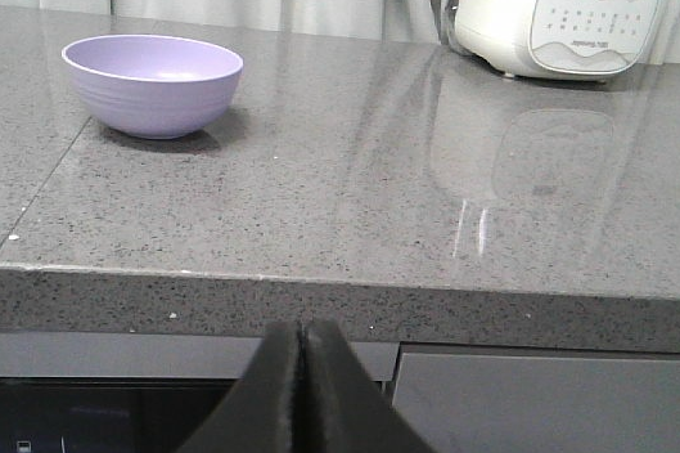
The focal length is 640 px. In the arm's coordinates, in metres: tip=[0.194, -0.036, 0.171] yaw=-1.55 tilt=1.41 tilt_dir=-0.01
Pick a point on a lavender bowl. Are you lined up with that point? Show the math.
Lavender bowl: at (149, 86)
Where the gripper would land, going straight down: below the picture
Offset right in the picture ~ -0.090 m
Offset up in the picture ~ 0.332 m
Picture right, in the arm's axes = (cos(yaw), sin(yaw)) = (cos(-1.55), sin(-1.55)) = (0.021, -1.000)
Picture up, in the arm's axes = (-sin(yaw), cos(yaw)) = (1.000, 0.021)
Move = offset right * picture right + offset up * picture up = -0.090 * (0.021, -1.000) + 0.332 * (1.000, 0.021) = (0.330, 0.097) m
New position = tip + move = (0.194, -0.036) + (0.330, 0.097) = (0.524, 0.061) m
Length of the move = sqrt(0.330**2 + 0.097**2) = 0.344 m
Lined up (within 0.02 m)? 0.344 >= 0.02, so no
